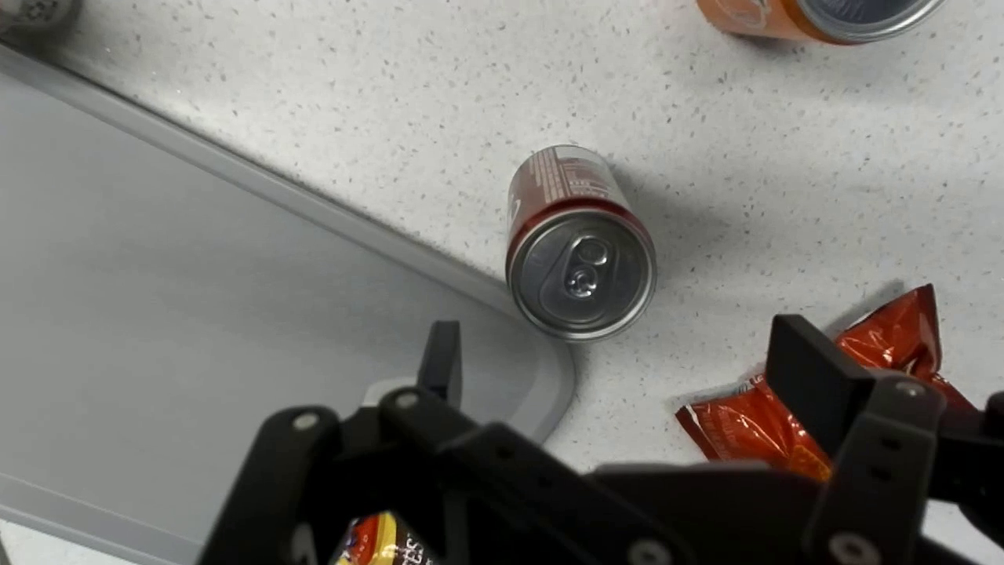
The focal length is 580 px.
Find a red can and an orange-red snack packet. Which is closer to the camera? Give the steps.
Red can: pixel (580, 256), depth ≈ 19.9 cm
Orange-red snack packet: pixel (740, 424), depth ≈ 33.2 cm
Compare the depths: 19.9 < 33.2
Answer: red can
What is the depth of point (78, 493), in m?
0.396
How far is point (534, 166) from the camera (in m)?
0.261
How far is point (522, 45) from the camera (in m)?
0.272
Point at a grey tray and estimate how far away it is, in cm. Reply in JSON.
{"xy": [214, 303], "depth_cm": 33.2}
